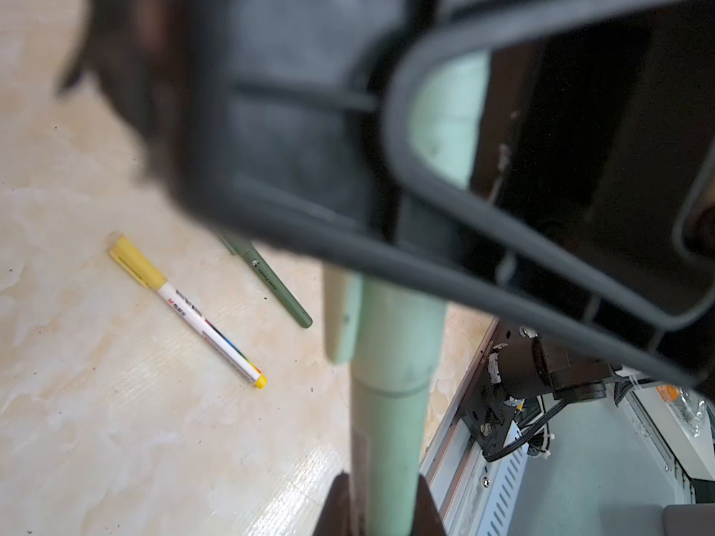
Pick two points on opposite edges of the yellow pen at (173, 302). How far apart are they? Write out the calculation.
Actual span ≈ 14.0 cm
Endpoints: (114, 243), (260, 388)
Span in the image = √((260 − 114)² + (388 − 243)²) = 206 px
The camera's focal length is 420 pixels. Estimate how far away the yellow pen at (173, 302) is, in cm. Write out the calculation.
Depth = focal length × actual span / span in the image = 420 × 14.0 / 206 = 28.5 cm
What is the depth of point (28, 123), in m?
0.28
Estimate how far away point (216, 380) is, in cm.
30.2
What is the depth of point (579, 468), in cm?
58.2
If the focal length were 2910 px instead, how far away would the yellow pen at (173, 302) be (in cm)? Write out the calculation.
Depth = focal length × actual span / span in the image = 2910 × 14.0 / 206 = 197.8 cm
